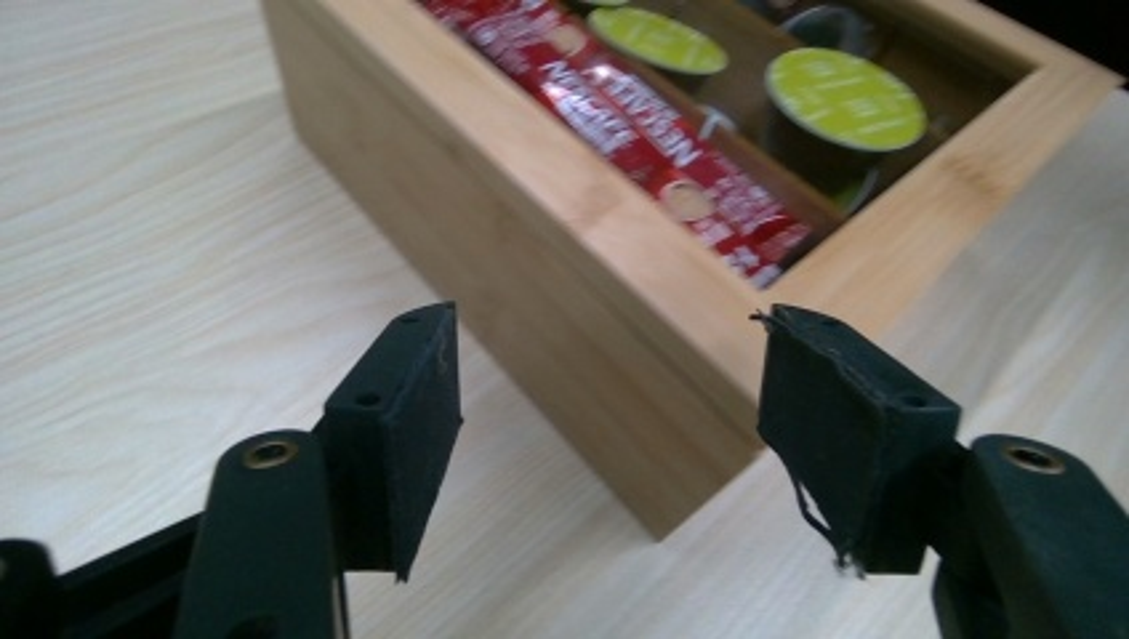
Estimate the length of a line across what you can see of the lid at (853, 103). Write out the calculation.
True size ≈ 5.3 cm
Opposite edges: (774, 64), (919, 136)
Apparent size = √((919 - 774)² + (136 - 64)²) = 162 px
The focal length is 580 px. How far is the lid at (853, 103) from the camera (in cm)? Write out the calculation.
Depth = focal length · true size / apparent size = 580 · 5.3 / 162 = 19.0 cm
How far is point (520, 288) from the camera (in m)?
0.166
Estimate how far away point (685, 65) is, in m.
0.201
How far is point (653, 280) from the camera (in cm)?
12.8
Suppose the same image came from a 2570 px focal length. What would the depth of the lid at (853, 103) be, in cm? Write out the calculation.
Depth = focal length · true size / apparent size = 2570 · 5.3 / 162 = 84.1 cm
